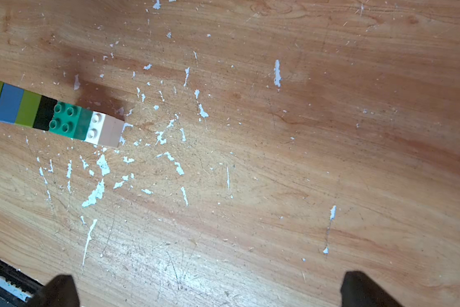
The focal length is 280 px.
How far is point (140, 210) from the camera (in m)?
0.315
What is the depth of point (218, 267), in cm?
28.4
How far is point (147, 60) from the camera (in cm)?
34.4
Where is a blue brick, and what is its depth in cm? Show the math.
Pixel: (11, 97)
Edge pixels: (3, 121), (14, 86)
Size in pixels = √((14 − 3)² + (121 − 86)²) = 37 px
Actual size ≈ 3.1 cm
Depth = focal length × actual size / size in pixels = 280 × 3.1 / 37 = 23.5 cm
